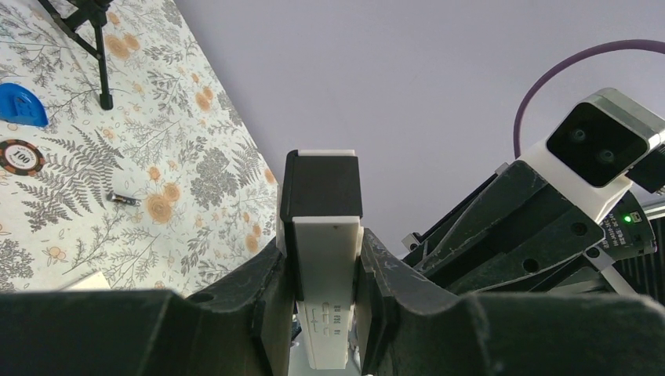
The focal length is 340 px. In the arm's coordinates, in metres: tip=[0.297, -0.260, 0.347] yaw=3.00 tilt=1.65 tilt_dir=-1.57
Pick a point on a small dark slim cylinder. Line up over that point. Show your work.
Small dark slim cylinder: at (124, 200)
Going straight down, the gripper lands: left of the image
Gap right in the image: about 0.035 m
Gap up in the image: about 0.224 m
Image right, in the arm's axes = (cos(yaw), sin(yaw)) = (cos(3.00), sin(3.00)) = (-0.990, 0.141)
Image up, in the arm's axes = (-sin(yaw), cos(yaw)) = (-0.141, -0.990)
Move = gap right * image right + gap up * image up = 0.035 * (-0.990, 0.141) + 0.224 * (-0.141, -0.990) = (-0.066, -0.217) m
New position = tip + move = (0.297, -0.260) + (-0.066, -0.217) = (0.231, -0.477) m
Distance to move = sqrt((-0.066)^2 + (-0.217)^2) = 0.227 m
Already lined up (within 0.02 m)? 0.227 >= 0.02, so no
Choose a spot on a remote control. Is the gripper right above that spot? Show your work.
Remote control: at (321, 313)
Going straight down, the gripper lands: left of the image
Gap right in the image: about 0.009 m
Gap up in the image: about -0.031 m
Image right, in the arm's axes = (cos(yaw), sin(yaw)) = (cos(3.00), sin(3.00)) = (-0.990, 0.141)
Image up, in the arm's axes = (-sin(yaw), cos(yaw)) = (-0.141, -0.990)
Move = gap right * image right + gap up * image up = 0.009 * (-0.990, 0.141) + (-0.031) * (-0.141, -0.990) = (-0.005, 0.032) m
New position = tip + move = (0.297, -0.260) + (-0.005, 0.032) = (0.292, -0.228) m
Distance to move = sqrt((-0.005)^2 + 0.032^2) = 0.032 m
Lined up (within 0.02 m)? 0.032 >= 0.02, so no
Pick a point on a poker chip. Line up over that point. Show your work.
Poker chip: at (17, 157)
Going straight down, the gripper lands: left of the image
Gap right in the image: about -0.076 m, ignoring height (the point only appears right of the landing spot because of the viewpoint)
Gap up in the image: about 0.184 m
Image right, in the arm's axes = (cos(yaw), sin(yaw)) = (cos(3.00), sin(3.00)) = (-0.990, 0.141)
Image up, in the arm's axes = (-sin(yaw), cos(yaw)) = (-0.141, -0.990)
Move = gap right * image right + gap up * image up = -0.076 * (-0.990, 0.141) + 0.184 * (-0.141, -0.990) = (0.049, -0.193) m
New position = tip + move = (0.297, -0.260) + (0.049, -0.193) = (0.346, -0.453) m
Distance to move = sqrt(0.049^2 + (-0.193)^2) = 0.199 m
Already lined up (within 0.02 m)? 0.199 >= 0.02, so no
